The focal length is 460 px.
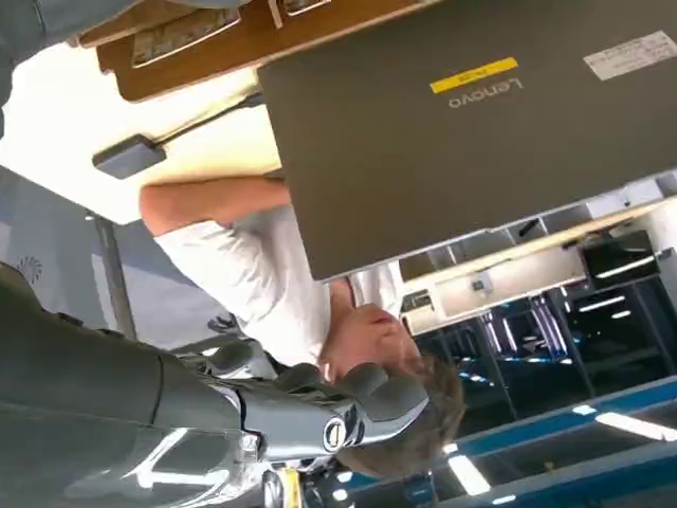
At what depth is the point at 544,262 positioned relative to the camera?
2.903 m

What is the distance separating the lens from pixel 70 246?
141.9cm

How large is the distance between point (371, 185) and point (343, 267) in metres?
0.073

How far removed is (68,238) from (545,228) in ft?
7.488

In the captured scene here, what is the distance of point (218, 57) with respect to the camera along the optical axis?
244 mm

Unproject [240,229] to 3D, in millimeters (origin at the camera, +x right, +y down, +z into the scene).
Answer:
(-148, -37, 680)

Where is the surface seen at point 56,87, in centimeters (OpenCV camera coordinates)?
(-25.7, -15.2, 39.8)

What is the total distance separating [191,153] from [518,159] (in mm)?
399

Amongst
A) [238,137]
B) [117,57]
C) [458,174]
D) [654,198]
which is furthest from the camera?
[654,198]

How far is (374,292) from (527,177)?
0.422 m

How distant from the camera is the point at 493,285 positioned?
9.692 feet

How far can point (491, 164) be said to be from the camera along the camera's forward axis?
34.8cm

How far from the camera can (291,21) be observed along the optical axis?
248 mm

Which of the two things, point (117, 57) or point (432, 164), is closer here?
point (117, 57)

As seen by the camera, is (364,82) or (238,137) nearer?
(364,82)

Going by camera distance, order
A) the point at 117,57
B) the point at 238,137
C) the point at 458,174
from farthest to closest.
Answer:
the point at 238,137 > the point at 458,174 > the point at 117,57

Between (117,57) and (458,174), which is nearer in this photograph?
(117,57)

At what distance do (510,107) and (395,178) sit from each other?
0.109 m

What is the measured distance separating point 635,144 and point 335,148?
0.216 meters

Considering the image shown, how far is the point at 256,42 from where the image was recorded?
24.5 cm

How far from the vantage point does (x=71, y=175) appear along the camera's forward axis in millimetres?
533

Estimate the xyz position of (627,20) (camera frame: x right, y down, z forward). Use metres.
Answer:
(0.236, -0.191, 0.390)

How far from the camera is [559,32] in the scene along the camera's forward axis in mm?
397
